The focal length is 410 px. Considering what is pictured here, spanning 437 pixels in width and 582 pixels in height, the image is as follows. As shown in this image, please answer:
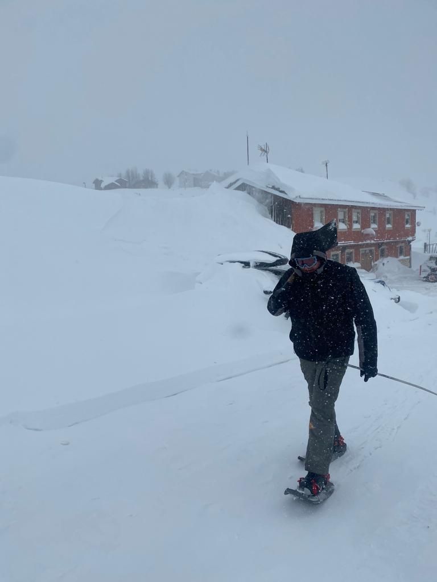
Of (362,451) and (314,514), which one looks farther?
(362,451)

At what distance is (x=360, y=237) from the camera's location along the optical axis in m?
25.1

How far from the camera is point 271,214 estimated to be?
848 inches

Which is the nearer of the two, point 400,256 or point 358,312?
point 358,312

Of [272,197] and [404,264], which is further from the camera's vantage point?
[404,264]

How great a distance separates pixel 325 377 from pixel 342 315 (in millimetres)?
458

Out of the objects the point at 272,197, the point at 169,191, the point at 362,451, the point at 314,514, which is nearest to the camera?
the point at 314,514

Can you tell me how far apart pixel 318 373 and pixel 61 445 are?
2.28 meters

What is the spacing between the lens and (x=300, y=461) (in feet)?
10.7

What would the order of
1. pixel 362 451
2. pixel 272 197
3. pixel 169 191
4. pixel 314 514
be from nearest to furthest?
pixel 314 514 < pixel 362 451 < pixel 272 197 < pixel 169 191

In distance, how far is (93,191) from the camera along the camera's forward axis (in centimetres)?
1323

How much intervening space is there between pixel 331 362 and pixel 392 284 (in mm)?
20653

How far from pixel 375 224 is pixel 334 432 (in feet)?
84.9

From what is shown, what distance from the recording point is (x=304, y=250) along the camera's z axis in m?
2.94

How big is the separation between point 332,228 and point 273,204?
19.2 metres

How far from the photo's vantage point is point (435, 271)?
23.2 metres

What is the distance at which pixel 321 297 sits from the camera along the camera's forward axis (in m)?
2.94

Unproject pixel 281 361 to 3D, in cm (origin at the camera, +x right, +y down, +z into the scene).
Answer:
(91, 103, 593)

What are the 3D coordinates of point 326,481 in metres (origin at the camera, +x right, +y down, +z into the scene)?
(0.74, 1.31, 2.80)

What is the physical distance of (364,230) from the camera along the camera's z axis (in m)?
25.3

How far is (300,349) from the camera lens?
3049mm

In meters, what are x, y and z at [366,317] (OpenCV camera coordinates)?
(1.07, 0.19, 2.95)

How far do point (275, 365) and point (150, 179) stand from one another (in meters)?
58.9
